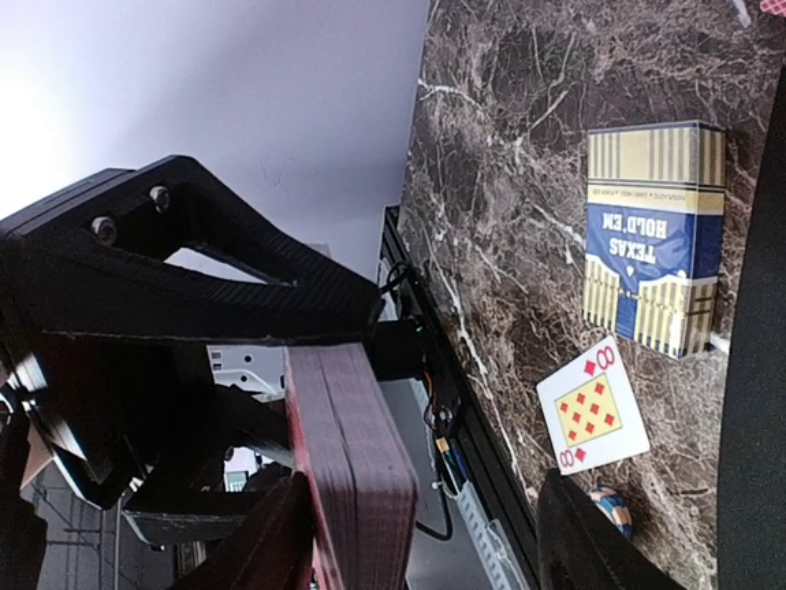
Question: Point the gripper at the blue-and-yellow card box at <658, 175>: going by the camera picture, up or down?
Answer: up

Question: What is the depth gap between the gripper fingertips and the blue-and-yellow card box at <658, 175>, along the approach direction only (m)? Round it.
Answer: 0.10 m

Question: Looking at the image, does the blue-and-yellow card box at <658, 175> sit to the right of the end effector? Answer yes or no.
Answer: yes

